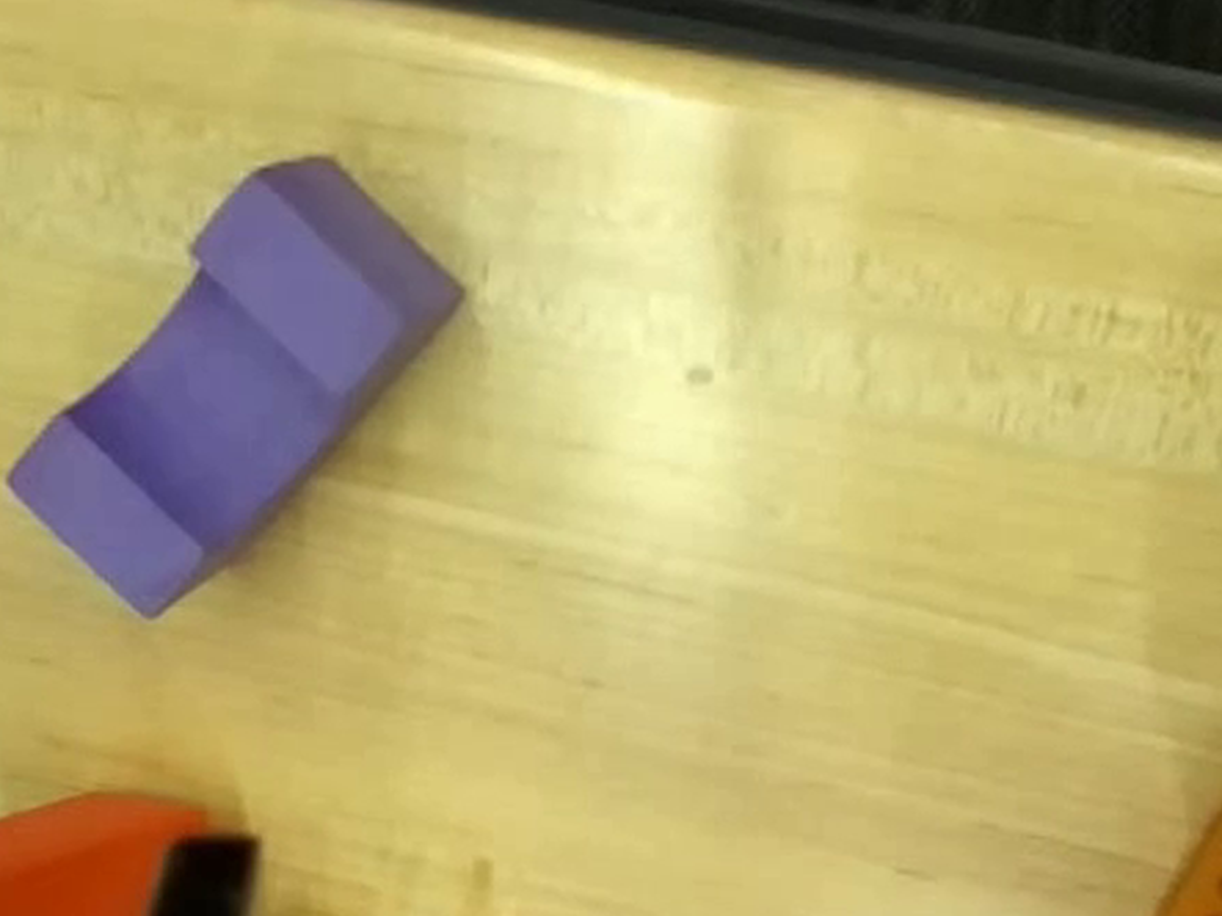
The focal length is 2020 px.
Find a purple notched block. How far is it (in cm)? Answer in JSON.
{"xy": [161, 470], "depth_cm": 36.3}
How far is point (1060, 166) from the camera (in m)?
0.34
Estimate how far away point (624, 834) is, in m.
0.40
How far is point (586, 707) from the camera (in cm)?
38.8
